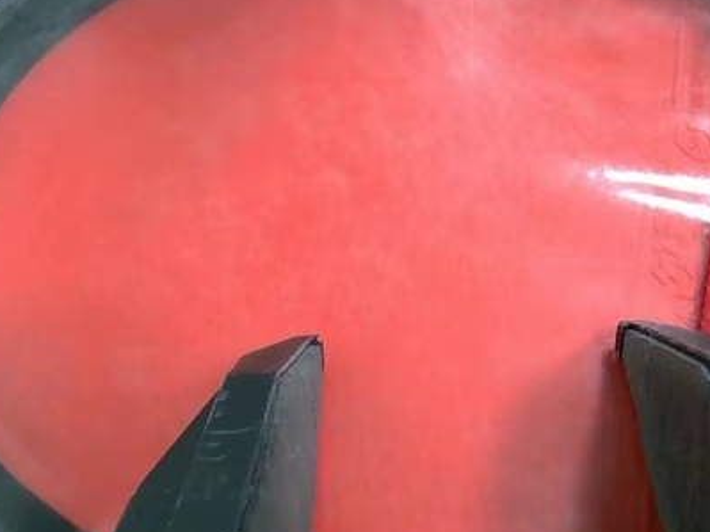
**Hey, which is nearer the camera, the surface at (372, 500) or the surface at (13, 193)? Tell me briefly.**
I'd say the surface at (372, 500).

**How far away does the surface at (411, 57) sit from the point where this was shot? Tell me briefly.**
About 0.143 metres.

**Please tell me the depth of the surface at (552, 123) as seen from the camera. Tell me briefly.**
Somewhere near 0.132 metres.

